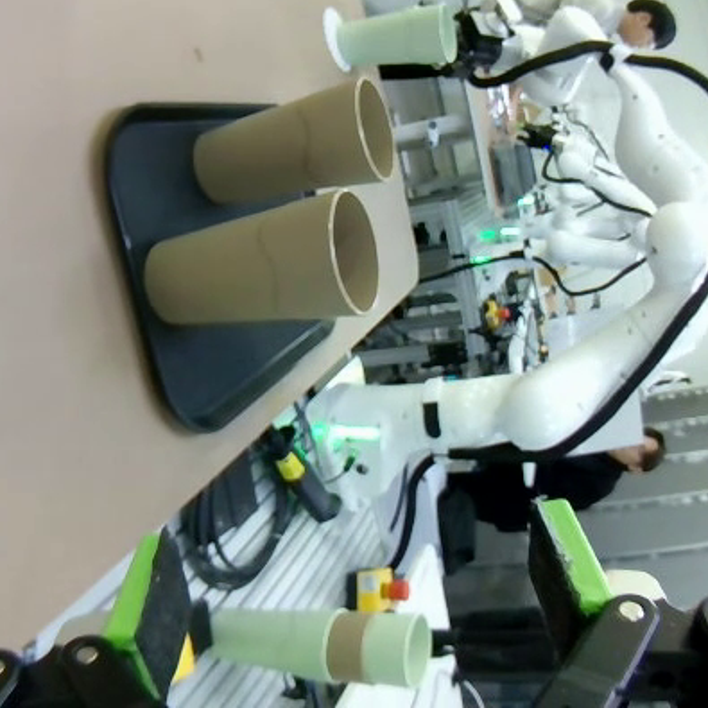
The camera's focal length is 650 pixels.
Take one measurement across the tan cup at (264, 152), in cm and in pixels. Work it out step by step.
Physical span ≈ 16.9 cm
Edge pixels: (196, 168), (390, 125)
Apparent span = √((390 - 196)² + (168 - 125)²) = 199 px
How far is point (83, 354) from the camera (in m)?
0.41
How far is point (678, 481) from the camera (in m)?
3.90
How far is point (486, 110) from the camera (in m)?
2.24
